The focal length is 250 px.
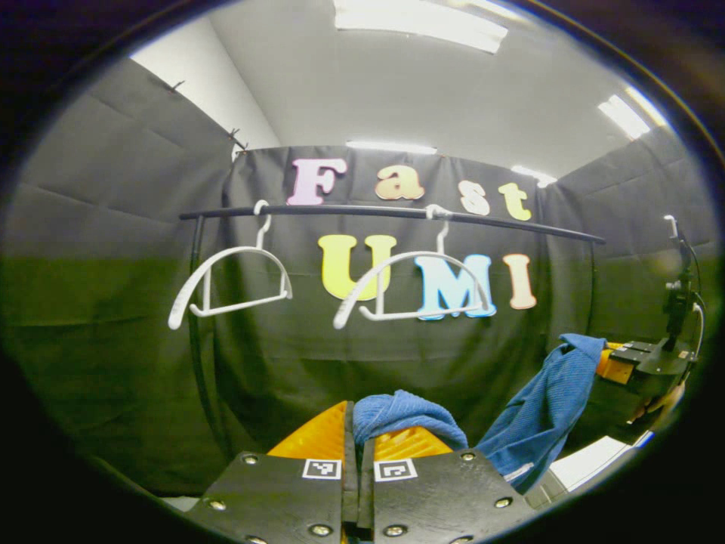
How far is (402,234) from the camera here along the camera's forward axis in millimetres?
1022

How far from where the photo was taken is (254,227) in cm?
102.9

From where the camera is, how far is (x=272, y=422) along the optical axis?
832 millimetres

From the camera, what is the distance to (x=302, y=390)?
33.84 inches

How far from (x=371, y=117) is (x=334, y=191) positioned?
5.525 ft

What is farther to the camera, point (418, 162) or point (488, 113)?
point (488, 113)

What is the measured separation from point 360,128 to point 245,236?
2.11m

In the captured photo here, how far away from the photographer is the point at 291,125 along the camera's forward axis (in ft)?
7.30

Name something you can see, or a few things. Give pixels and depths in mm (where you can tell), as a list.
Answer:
- blue ribbed knitted garment [541,408]
- black metal rail [390,213]: 397 mm

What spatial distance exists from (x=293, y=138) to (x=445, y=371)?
310.1 cm

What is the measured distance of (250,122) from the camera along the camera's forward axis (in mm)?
1703

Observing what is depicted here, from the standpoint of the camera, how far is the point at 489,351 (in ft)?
2.79

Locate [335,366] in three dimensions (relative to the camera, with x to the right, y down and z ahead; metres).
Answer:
(-0.103, 0.419, 0.877)

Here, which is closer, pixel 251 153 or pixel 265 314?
pixel 265 314

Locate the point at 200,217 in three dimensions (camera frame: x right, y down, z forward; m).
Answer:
(-0.323, -0.125, 0.394)

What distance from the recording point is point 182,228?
0.81 metres

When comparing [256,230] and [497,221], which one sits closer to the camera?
[497,221]

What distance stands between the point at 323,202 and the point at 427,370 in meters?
0.95
